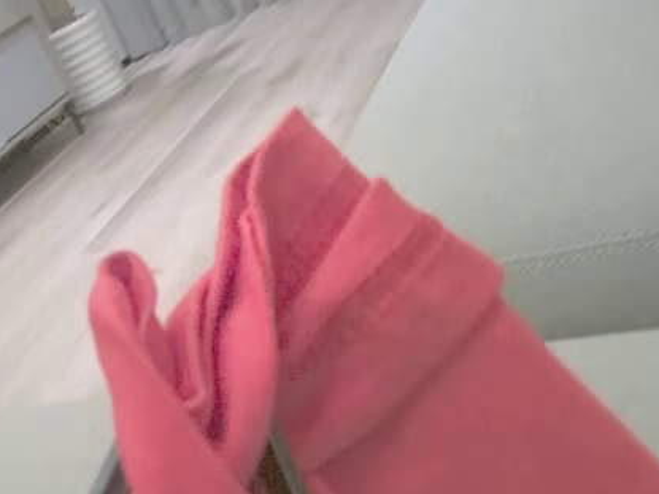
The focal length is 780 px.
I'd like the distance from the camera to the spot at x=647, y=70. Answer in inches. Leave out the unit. 24.7
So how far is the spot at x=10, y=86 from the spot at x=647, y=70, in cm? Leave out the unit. 267.0
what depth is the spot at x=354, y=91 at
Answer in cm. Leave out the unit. 216.7
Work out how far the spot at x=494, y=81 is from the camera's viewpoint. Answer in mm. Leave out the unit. 724
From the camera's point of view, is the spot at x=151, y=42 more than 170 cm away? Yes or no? Yes.
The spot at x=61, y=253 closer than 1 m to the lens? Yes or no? No.
